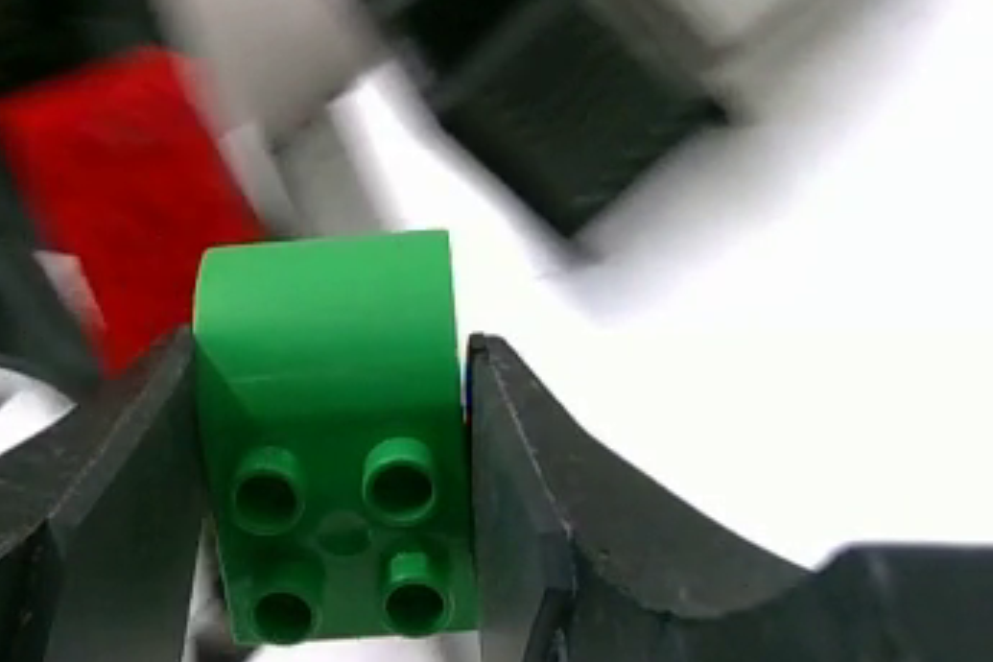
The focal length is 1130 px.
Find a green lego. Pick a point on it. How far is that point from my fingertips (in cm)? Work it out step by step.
Where the fingertips would meet: at (337, 355), depth: about 14.9 cm
Green lego: at (329, 335), depth: about 13.3 cm
Forward = object depth - fingertip depth = 13.3 - 14.9 = -1.6 cm
Right of the fingertips: about 0.0 cm
Down from the fingertips: about -0.4 cm
Straight-line distance = sqrt(forward^2 + right^2 + down^2) = sqrt((-1.6)^2 + 0.0^2 + (-0.4)^2) = 1.6 cm
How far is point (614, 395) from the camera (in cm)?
50.7
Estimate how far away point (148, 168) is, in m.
0.203
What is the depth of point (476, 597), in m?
0.135
